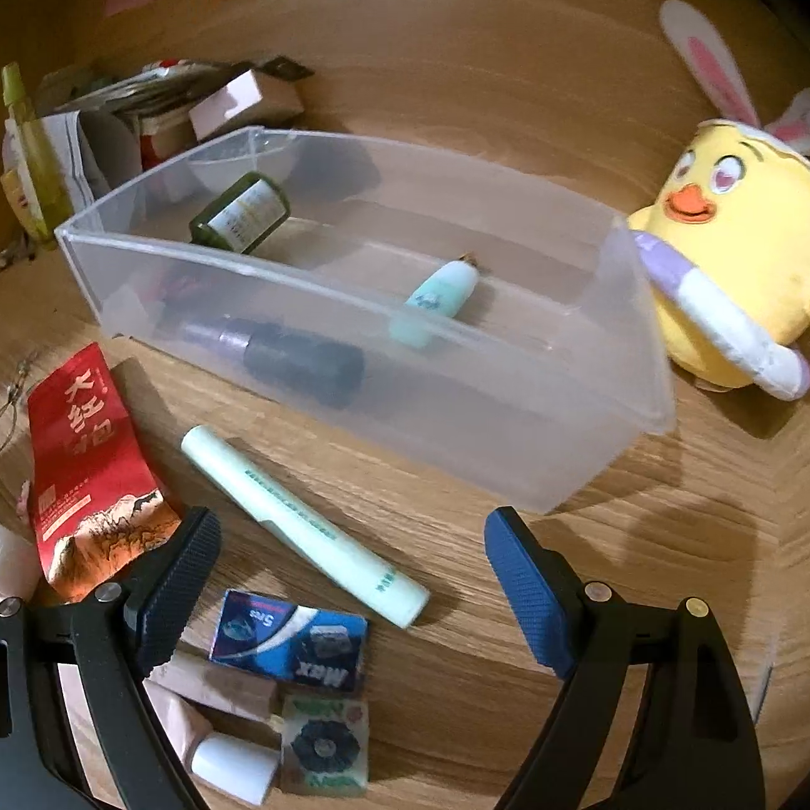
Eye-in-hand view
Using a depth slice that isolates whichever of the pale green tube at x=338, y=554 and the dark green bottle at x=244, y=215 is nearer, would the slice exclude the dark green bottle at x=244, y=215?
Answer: Yes.
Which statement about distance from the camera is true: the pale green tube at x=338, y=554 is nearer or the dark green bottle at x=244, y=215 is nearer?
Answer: The pale green tube is nearer.
